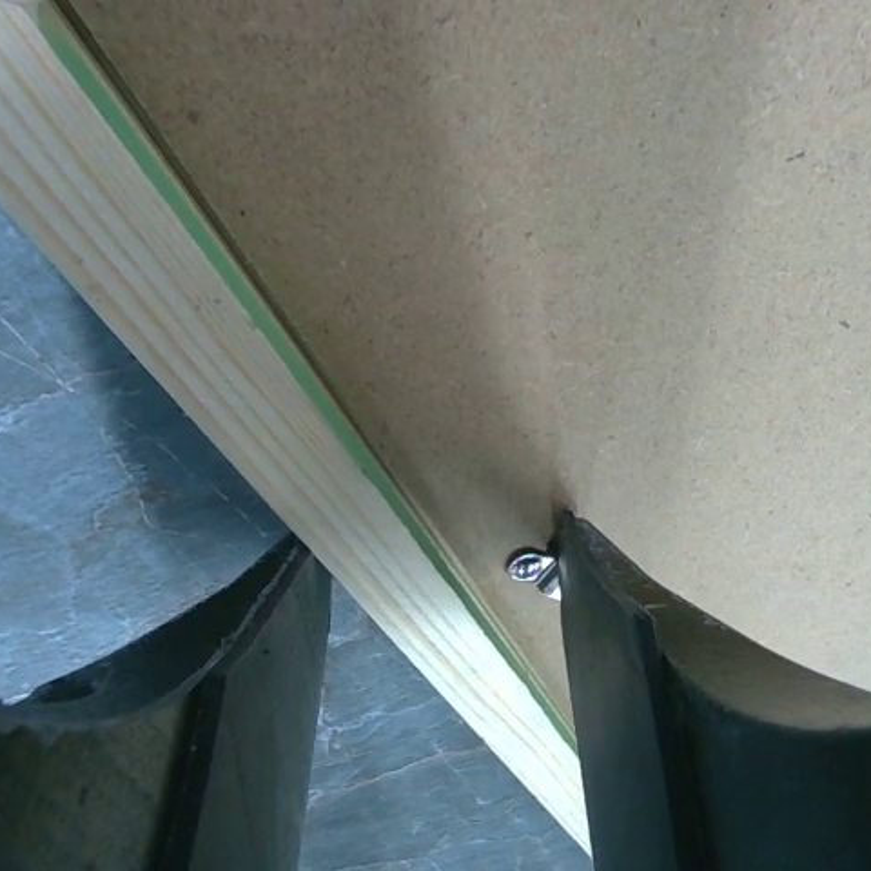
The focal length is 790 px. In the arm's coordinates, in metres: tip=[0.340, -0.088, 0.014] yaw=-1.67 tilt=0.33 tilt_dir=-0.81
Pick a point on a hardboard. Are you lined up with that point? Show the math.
Hardboard: pixel (735, 273)
Going straight down, the gripper lands at: (446, 535)
Offset right in the image ≈ 0.046 m
Offset up in the image ≈ 0.051 m
Image right, in the arm's axes = (cos(yaw), sin(yaw)) = (cos(-1.67), sin(-1.67)) = (-0.099, -0.995)
Image up, in the arm's axes = (-sin(yaw), cos(yaw)) = (0.995, -0.099)
Move = offset right × image right + offset up × image up = 0.046 × (-0.099, -0.995) + 0.051 × (0.995, -0.099) = (0.046, -0.051) m
Goal = tip + move = (0.340, -0.088) + (0.046, -0.051) = (0.386, -0.139) m
Length of the move = √(0.046² + (-0.051)²) = 0.069 m
Lined up (within 0.02 m)? 0.069 ≥ 0.02, so no
